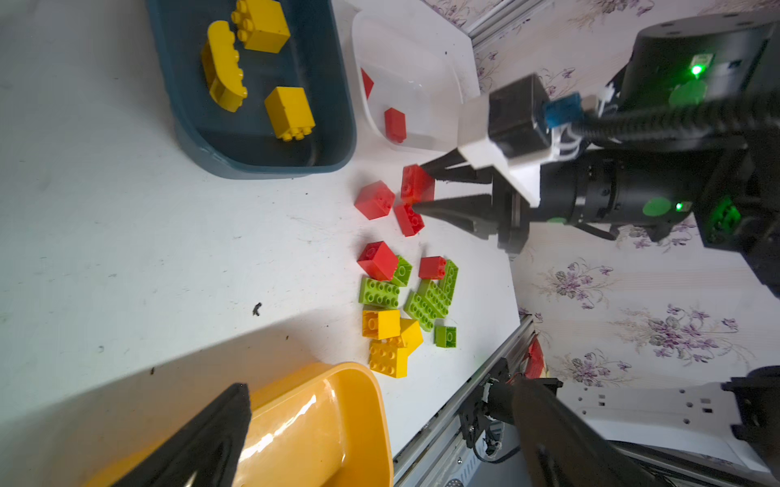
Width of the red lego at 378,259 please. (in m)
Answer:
0.043 m
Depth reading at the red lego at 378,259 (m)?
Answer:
0.347 m
